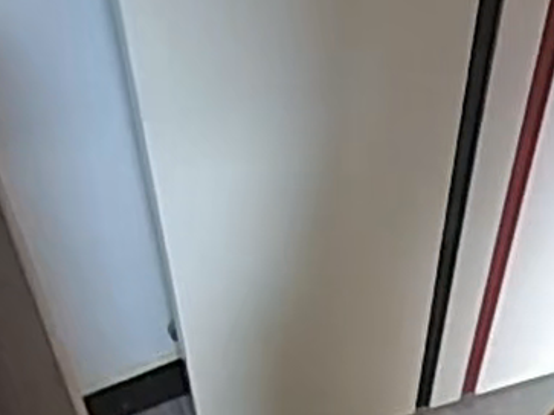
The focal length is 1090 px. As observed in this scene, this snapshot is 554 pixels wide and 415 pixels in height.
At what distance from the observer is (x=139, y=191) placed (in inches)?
46.77

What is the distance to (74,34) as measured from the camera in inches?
40.07

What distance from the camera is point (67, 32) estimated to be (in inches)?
39.90

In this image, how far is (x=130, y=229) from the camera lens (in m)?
1.22

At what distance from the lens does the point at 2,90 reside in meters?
1.02

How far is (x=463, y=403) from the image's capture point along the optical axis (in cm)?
149.4

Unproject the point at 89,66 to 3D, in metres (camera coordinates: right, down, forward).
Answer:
(-0.181, -0.135, 1.049)

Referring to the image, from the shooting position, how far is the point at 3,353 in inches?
24.54

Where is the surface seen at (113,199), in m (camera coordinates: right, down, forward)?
(-0.178, -0.009, 1.175)

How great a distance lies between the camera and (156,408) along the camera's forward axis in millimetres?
1489

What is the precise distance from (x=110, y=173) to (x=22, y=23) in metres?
0.21

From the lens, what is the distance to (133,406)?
1467mm

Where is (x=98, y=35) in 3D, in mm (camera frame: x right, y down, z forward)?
(-169, -161, 1030)
